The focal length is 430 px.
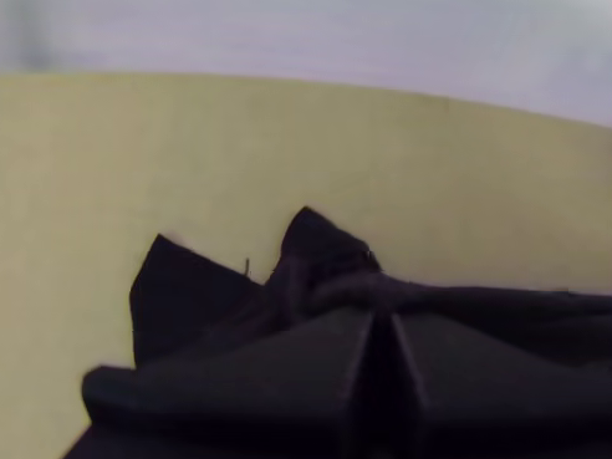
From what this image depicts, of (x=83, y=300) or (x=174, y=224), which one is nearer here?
(x=83, y=300)

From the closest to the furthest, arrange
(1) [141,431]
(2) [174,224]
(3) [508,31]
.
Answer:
(1) [141,431], (2) [174,224], (3) [508,31]

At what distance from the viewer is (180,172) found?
0.337m

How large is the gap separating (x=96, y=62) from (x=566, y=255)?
568 millimetres

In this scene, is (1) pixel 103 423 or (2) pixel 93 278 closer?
(1) pixel 103 423

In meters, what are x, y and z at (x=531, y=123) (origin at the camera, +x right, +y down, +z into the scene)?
(0.269, -0.126, 0.453)

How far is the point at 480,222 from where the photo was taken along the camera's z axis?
377mm

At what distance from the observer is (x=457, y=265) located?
352 millimetres

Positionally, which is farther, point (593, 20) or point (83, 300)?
point (593, 20)

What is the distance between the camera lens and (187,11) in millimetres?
400

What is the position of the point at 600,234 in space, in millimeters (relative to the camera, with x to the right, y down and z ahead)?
(331, 11, 405)

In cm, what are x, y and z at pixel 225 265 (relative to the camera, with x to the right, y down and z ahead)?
(-6.0, 2.7, 31.5)

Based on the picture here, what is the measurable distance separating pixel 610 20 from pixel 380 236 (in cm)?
44.5

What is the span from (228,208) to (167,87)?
0.446ft

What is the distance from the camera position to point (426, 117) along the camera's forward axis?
0.417 metres

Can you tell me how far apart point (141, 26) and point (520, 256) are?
46.0cm

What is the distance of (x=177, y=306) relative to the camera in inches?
11.56

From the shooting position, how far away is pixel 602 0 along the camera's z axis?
1.269 ft

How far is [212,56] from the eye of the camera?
0.458 m

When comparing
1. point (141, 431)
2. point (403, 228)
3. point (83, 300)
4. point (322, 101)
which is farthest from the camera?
point (322, 101)

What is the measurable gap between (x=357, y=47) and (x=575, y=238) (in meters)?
0.329

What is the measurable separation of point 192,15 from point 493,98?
0.426 m

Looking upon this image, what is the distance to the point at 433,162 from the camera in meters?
0.394
